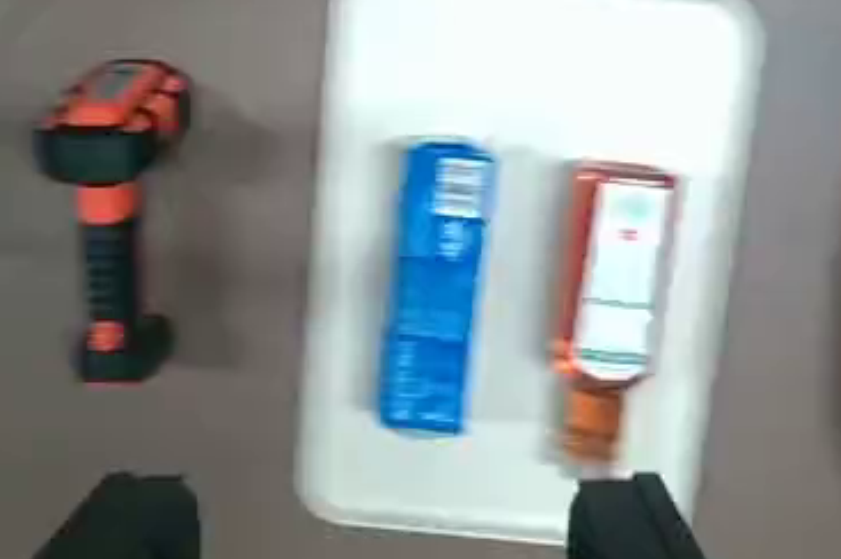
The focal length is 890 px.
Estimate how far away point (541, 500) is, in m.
0.609
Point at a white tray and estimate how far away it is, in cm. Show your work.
Pixel: (528, 49)
Opposite edges: (311, 236), (729, 275)
Span in pixels = √((729 − 311)² + (275 − 236)²) = 420 px
Actual span ≈ 27.4 cm
Distance from the camera = focal length × actual span ÷ span in pixels = 890 × 27.4 ÷ 420 = 58.1 cm
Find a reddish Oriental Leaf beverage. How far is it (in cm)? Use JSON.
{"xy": [617, 298], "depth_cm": 52.4}
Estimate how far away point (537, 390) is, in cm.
59.5
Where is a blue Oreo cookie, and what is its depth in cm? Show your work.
Pixel: (436, 285)
Opposite edges: (418, 431), (453, 140)
Span in pixels = √((453 − 418)² + (431 − 140)²) = 293 px
Actual span ≈ 17.9 cm
Distance from the camera = focal length × actual span ÷ span in pixels = 890 × 17.9 ÷ 293 = 54.4 cm
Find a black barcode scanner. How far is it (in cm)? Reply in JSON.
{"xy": [111, 221], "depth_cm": 50.0}
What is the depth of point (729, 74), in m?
0.556
